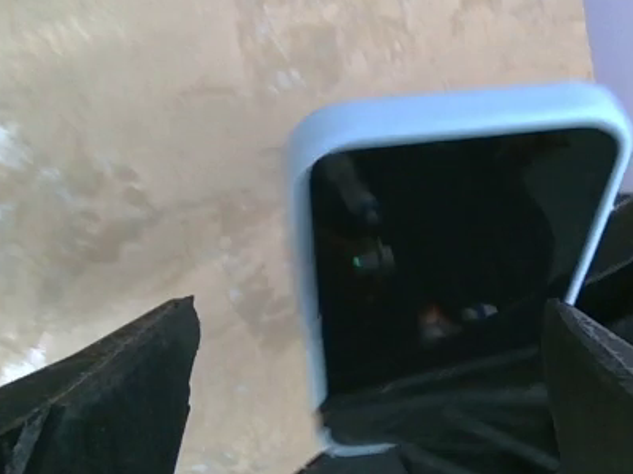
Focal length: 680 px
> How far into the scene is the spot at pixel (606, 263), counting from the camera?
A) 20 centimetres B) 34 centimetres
A) 20 centimetres
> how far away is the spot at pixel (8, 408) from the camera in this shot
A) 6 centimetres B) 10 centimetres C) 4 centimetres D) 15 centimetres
B) 10 centimetres
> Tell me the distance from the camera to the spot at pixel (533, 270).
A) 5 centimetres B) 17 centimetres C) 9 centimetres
B) 17 centimetres
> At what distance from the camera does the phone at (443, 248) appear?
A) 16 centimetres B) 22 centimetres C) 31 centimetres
A) 16 centimetres
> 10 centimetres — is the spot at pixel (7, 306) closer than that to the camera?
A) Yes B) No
B) No
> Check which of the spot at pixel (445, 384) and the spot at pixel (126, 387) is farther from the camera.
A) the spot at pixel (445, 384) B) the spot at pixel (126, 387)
A) the spot at pixel (445, 384)
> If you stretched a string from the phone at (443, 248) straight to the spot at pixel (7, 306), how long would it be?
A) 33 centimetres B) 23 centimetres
B) 23 centimetres
